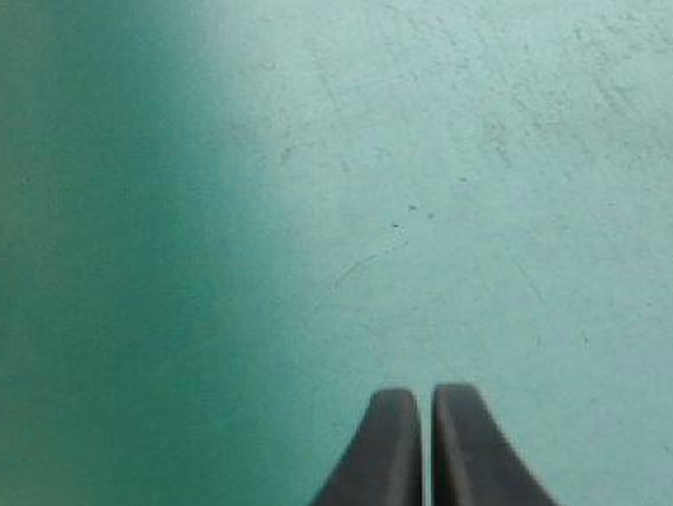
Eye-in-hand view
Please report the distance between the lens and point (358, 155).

Around 39.2 cm.

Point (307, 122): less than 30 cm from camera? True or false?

False

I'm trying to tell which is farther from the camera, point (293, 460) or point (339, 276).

Point (339, 276) is further away.

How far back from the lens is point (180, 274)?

Roughly 35.7 cm from the viewpoint.

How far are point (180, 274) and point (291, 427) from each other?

approx 9.1 cm

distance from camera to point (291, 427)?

It's 29.9 cm away.

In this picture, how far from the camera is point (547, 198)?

I'd estimate 35.5 cm.

